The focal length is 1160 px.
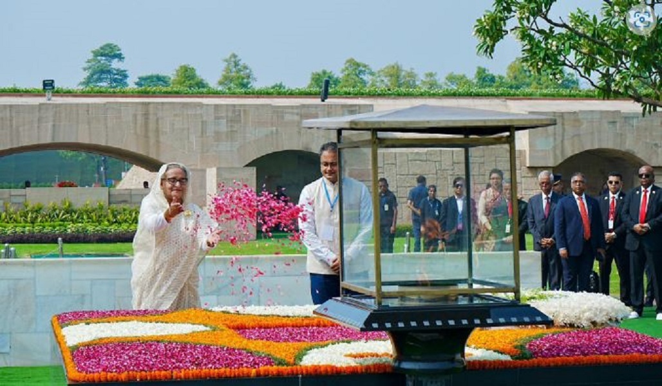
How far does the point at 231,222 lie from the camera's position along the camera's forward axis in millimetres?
23859

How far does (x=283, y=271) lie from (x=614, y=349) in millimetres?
5234

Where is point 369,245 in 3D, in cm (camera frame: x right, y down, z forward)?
(19, 25, 553)

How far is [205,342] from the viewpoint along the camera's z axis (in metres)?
6.14

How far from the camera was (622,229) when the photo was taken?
538 inches

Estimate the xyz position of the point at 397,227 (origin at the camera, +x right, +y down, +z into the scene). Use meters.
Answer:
(0.31, 0.16, 5.47)

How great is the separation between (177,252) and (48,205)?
2143 cm

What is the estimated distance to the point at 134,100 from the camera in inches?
1230

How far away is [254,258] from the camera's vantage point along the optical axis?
1088 centimetres

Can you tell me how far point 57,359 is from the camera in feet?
22.1

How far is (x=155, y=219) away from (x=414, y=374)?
2775 millimetres

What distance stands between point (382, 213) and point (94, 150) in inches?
1016

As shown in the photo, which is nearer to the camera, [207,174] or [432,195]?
[432,195]

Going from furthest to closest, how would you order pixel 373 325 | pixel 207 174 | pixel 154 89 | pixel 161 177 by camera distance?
1. pixel 154 89
2. pixel 207 174
3. pixel 161 177
4. pixel 373 325

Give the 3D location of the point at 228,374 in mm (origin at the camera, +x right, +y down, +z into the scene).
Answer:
(-476, 844, 5387)

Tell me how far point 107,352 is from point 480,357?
6.12 ft

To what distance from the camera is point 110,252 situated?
2020cm

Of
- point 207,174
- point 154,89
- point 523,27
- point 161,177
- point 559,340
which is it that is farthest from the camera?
point 154,89

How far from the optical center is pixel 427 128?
5.58 metres

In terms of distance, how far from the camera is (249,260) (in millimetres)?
10883

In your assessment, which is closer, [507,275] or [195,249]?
[507,275]

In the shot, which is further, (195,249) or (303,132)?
(303,132)

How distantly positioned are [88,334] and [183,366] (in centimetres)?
121
